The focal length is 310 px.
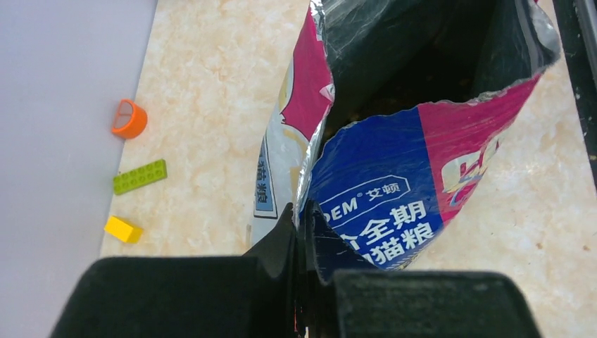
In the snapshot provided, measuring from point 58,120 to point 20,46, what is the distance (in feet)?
0.322

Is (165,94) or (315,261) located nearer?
(315,261)

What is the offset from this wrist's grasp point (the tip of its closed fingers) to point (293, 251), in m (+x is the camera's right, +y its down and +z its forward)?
(-0.003, 0.006, -0.055)

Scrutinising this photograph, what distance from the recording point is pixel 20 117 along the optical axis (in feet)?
1.266

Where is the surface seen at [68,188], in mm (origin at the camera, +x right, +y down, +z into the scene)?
(-347, 28, 444)

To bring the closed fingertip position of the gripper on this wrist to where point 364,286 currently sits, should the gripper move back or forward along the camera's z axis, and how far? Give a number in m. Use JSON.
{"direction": "back", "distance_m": 0.115}

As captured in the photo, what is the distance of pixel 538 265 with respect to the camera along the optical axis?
35.8cm

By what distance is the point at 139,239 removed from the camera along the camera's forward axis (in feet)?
1.577

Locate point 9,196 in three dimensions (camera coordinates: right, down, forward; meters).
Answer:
(-0.364, 0.034, 0.373)

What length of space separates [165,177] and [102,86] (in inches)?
7.41

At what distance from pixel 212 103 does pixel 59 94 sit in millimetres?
216

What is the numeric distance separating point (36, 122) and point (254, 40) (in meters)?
0.350

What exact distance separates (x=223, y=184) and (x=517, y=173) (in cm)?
41.3

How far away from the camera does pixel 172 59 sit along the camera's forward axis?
1.897ft

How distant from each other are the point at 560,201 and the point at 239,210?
425 millimetres

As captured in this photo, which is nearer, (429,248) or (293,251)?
(293,251)

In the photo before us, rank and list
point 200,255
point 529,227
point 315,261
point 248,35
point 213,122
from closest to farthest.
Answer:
point 315,261 < point 529,227 < point 200,255 < point 213,122 < point 248,35

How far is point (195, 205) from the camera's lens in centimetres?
47.7

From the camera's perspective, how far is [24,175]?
38.9 cm

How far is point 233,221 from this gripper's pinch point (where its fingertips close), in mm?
330

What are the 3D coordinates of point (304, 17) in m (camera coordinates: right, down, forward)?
(0.002, -0.271, 0.540)

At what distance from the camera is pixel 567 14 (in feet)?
1.443

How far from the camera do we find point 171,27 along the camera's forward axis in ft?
1.984

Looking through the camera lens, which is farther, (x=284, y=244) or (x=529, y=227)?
(x=529, y=227)

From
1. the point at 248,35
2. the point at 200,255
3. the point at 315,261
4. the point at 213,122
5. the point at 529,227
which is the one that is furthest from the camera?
the point at 248,35

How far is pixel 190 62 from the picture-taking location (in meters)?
0.567

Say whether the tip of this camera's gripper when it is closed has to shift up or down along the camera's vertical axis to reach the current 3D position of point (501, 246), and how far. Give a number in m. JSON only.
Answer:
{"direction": "down", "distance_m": 0.077}
